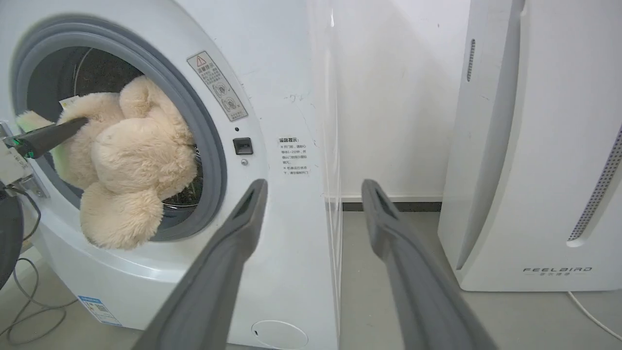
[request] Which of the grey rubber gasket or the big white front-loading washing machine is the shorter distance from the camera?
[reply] The big white front-loading washing machine.
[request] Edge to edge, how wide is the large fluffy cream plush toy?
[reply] 17.1 cm.
